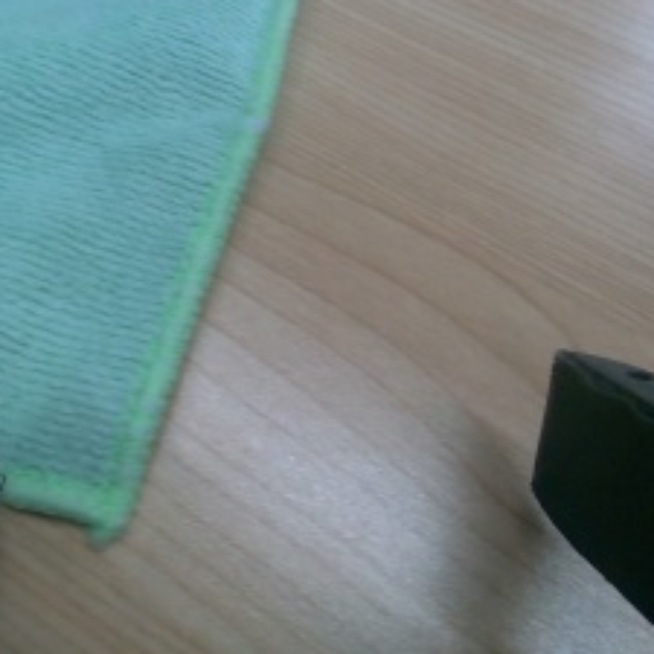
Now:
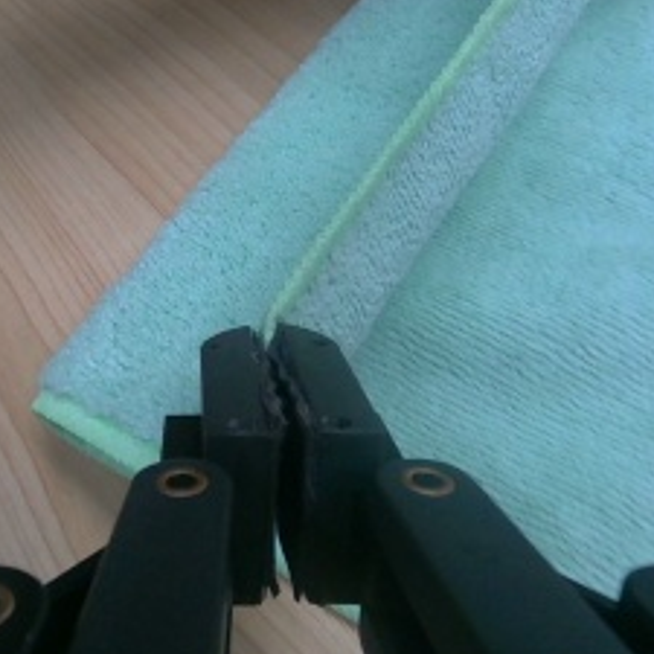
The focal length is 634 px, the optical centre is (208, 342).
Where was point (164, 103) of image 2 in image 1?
out of view
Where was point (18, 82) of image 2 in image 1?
out of view
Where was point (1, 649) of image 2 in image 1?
on the gripper
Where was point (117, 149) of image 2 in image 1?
out of view
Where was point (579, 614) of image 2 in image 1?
on the gripper
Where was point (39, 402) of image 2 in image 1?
out of view
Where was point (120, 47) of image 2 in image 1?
out of view
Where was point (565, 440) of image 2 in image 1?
out of view
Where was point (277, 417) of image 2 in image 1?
on the gripper
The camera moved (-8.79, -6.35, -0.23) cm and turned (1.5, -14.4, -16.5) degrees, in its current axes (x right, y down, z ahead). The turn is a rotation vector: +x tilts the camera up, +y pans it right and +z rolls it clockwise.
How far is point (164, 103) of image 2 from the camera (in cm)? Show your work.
In image 1: out of view, so can't triangulate
Depth ≈ 21.5 cm
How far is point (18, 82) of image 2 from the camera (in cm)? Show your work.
In image 1: out of view, so can't triangulate
Depth ≈ 22.9 cm
